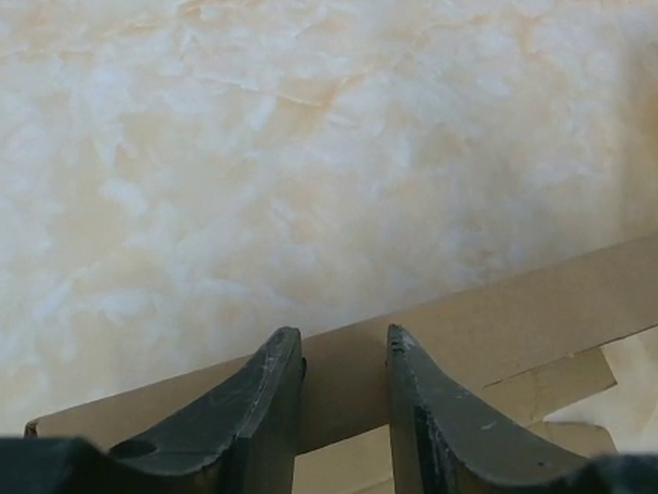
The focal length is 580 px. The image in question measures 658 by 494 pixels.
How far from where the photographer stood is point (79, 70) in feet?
1.057

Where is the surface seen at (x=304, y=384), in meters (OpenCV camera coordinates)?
(-0.006, 0.035, 0.147)

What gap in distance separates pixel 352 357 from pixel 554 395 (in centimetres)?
18.4

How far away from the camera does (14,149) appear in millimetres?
300

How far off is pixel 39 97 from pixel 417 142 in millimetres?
208

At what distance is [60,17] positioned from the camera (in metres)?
0.333

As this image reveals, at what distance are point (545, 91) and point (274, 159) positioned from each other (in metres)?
0.180

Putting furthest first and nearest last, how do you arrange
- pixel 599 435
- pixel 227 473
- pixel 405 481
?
pixel 599 435, pixel 405 481, pixel 227 473

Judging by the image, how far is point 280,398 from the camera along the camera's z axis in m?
0.102

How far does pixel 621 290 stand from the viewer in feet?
0.559

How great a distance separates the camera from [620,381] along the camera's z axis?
0.992 ft

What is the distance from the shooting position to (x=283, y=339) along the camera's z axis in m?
0.132

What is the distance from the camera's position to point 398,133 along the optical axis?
0.338 m

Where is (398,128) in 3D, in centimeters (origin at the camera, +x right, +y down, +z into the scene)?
(4.0, -6.8, 34.0)

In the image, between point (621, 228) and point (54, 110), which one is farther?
point (621, 228)

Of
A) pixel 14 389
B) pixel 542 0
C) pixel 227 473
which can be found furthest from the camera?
pixel 542 0

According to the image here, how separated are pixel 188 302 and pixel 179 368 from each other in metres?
0.032

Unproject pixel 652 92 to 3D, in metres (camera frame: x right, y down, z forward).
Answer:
(0.213, -0.101, 0.381)

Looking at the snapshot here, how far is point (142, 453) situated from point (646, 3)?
1.524 feet

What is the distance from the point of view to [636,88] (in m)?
0.380

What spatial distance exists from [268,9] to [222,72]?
55 mm

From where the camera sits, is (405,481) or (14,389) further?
(14,389)
